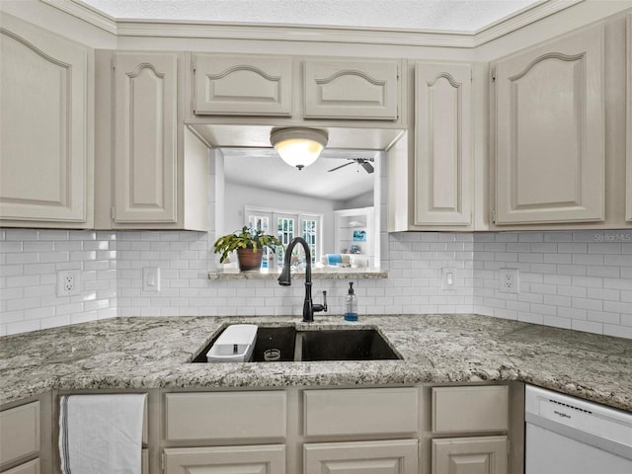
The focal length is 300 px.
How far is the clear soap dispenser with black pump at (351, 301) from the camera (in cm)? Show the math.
Edges: (351, 281), (350, 321)
Real size ≈ 21.4 cm
Apparent size = √((351 − 350)² + (321 − 281)²) = 40 px
Depth = focal length × real size ÷ apparent size = 300 × 21.4 ÷ 40 = 160.5 cm
